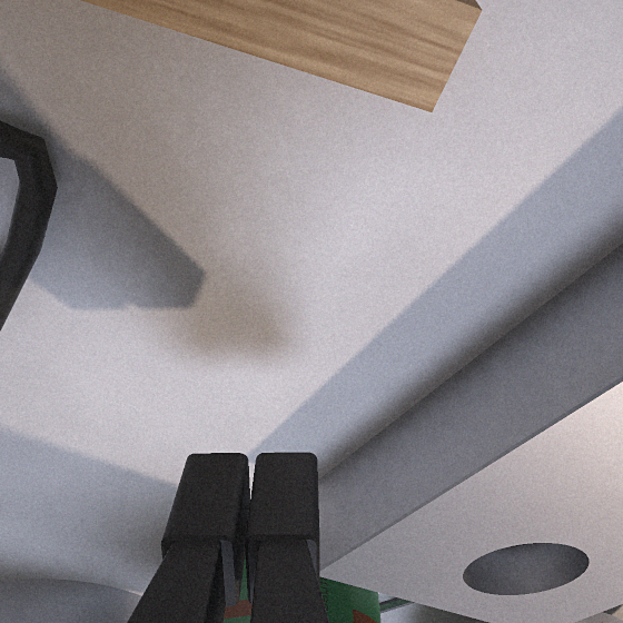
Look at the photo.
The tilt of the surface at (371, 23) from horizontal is 0 degrees.
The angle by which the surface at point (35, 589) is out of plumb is 2 degrees.
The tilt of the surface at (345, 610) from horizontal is 90 degrees.
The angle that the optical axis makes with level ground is 46 degrees.
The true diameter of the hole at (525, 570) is 3 cm.
